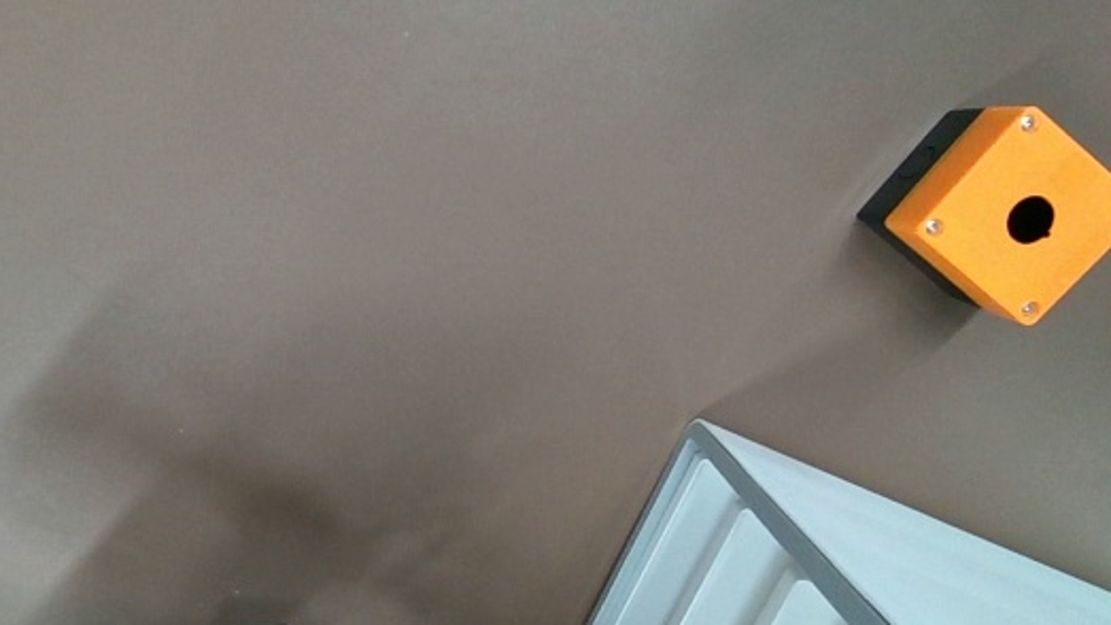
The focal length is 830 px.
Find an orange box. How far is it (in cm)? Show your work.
Location: (1003, 215)
Edge pixels: (922, 138), (1080, 280)
Span in the image = sqrt((1080 - 922)^2 + (280 - 138)^2) = 212 px
Real span: about 10.0 cm
Depth = focal length * real span / span in the image = 830 * 10.0 / 212 = 39.2 cm
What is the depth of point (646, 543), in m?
0.476
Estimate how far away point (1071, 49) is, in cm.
41.2
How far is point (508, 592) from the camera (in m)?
0.508
